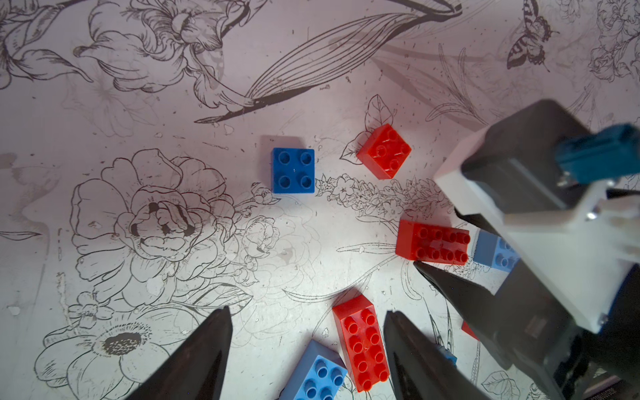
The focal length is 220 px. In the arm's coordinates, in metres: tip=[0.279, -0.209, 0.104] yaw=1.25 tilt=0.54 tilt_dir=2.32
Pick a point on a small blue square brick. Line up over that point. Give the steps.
Small blue square brick: at (294, 161)
Spot straight below the gripper: (278, 261)
Error right in the picture ≈ 0.009 m
Error up in the picture ≈ 0.075 m
Picture right, in the arm's axes = (cos(yaw), sin(yaw)) = (cos(1.25), sin(1.25)) = (0.315, 0.949)
Picture up, in the arm's axes = (-sin(yaw), cos(yaw)) = (-0.949, 0.315)
Move = error right * picture right + error up * picture up = 0.009 * (0.315, 0.949) + 0.075 * (-0.949, 0.315) = (-0.068, 0.032) m
Goal = tip + move = (0.279, -0.209) + (-0.068, 0.032) = (0.211, -0.177) m
Length of the move = sqrt((-0.068)^2 + 0.032^2) = 0.075 m
Lined up to begin with (within 0.02 m)? 0.075 >= 0.02, so no
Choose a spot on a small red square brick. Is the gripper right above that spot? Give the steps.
Small red square brick: at (385, 150)
Spot straight below the gripper: (278, 261)
Error right in the picture ≈ 0.083 m
Error up in the picture ≈ 0.084 m
Picture right, in the arm's axes = (cos(yaw), sin(yaw)) = (cos(1.25), sin(1.25)) = (0.315, 0.949)
Picture up, in the arm's axes = (-sin(yaw), cos(yaw)) = (-0.949, 0.315)
Move = error right * picture right + error up * picture up = 0.083 * (0.315, 0.949) + 0.084 * (-0.949, 0.315) = (-0.054, 0.105) m
Goal = tip + move = (0.279, -0.209) + (-0.054, 0.105) = (0.225, -0.104) m
Length of the move = sqrt((-0.054)^2 + 0.105^2) = 0.118 m
Lined up (within 0.02 m)? 0.118 >= 0.02, so no
